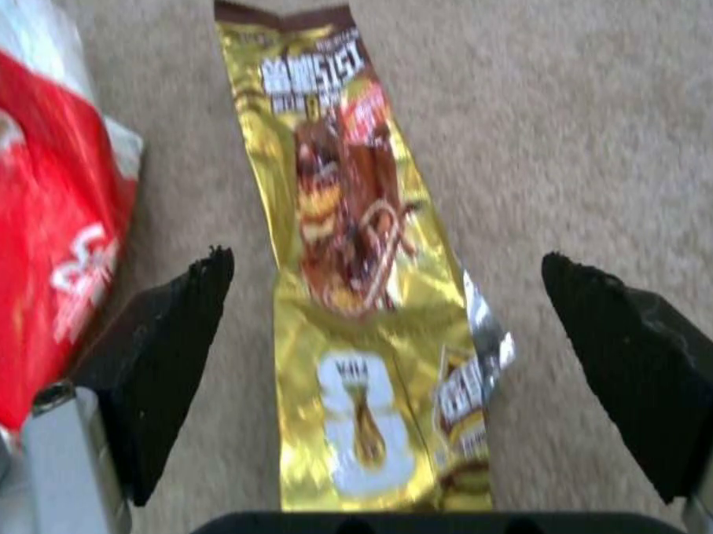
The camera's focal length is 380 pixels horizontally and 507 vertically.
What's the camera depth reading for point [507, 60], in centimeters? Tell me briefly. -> Approximately 19.4 cm.
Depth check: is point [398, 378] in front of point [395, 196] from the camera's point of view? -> yes
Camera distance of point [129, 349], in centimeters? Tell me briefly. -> 7.6 cm from the camera.
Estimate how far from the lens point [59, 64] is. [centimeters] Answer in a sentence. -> I'd say 12.5 cm.
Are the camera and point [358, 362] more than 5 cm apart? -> yes
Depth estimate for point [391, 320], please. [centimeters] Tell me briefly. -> Depth: 11.5 cm.
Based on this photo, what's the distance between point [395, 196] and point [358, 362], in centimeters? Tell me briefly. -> Estimated: 5.8 cm.
